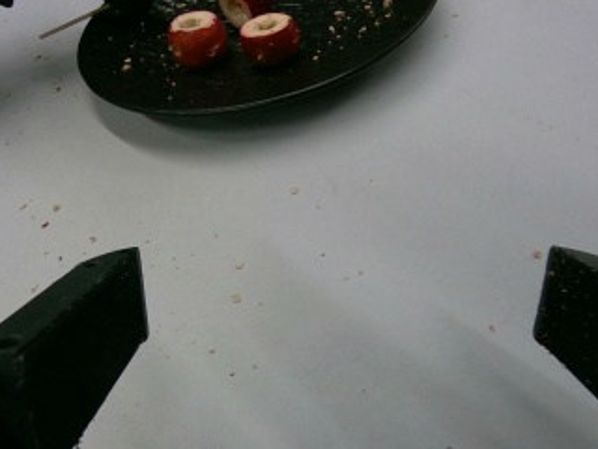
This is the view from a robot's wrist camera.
[request] please estimate depth for the white tabletop at (x=428, y=188)
a) 15.8 centimetres
b) 23.6 centimetres
[reply] a
[request] How much distance separates the camera from the spot at (x=256, y=292)?
a) 21.5 centimetres
b) 14.4 centimetres
[reply] b
[request] Please identify which of the spot at (x=428, y=358) and the spot at (x=202, y=174) is nearest the camera.
a) the spot at (x=428, y=358)
b) the spot at (x=202, y=174)
[reply] a
